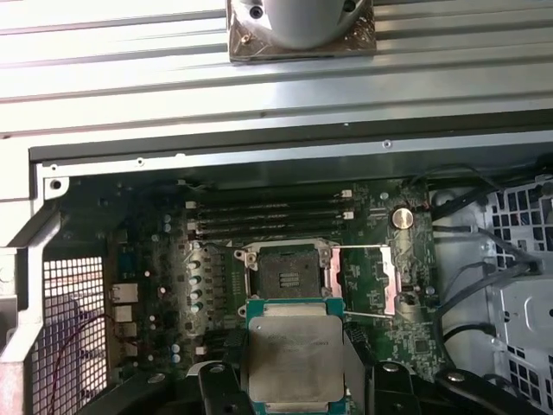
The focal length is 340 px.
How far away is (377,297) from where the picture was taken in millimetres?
329

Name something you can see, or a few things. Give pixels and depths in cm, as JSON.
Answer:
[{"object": "green motherboard", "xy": [173, 259], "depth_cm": 33.5}, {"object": "cpu cover", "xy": [363, 281], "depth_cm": 33.0}]

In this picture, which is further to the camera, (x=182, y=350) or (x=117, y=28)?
(x=117, y=28)

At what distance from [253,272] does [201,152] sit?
16.8cm

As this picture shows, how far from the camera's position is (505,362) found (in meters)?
0.330

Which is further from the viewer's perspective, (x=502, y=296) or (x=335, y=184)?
(x=335, y=184)

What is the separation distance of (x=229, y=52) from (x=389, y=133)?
24.5 cm

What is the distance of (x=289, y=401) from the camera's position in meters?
0.156

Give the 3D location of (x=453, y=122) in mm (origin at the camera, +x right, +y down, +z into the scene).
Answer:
(100, -50, 189)

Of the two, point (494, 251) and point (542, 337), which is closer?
point (542, 337)

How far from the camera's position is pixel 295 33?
340 millimetres

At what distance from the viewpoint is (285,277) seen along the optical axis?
0.330m

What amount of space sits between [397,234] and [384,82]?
165 millimetres

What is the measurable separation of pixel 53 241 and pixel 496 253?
37.8cm

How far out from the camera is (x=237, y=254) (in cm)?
33.4

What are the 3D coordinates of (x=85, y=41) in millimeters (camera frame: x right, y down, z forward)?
(-212, -190, 381)

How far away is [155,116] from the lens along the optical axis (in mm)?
373

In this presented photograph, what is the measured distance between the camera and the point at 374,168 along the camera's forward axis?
291mm
